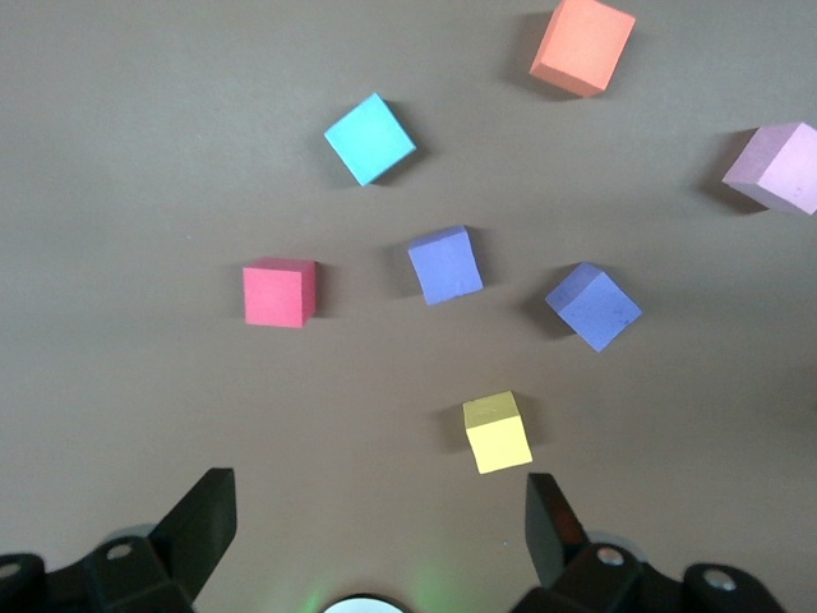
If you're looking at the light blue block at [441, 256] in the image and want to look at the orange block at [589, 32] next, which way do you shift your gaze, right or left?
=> right
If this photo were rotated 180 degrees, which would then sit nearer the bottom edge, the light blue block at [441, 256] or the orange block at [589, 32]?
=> the orange block
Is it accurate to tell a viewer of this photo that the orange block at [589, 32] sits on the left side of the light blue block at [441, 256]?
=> no
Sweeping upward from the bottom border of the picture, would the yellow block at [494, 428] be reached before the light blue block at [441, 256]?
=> yes
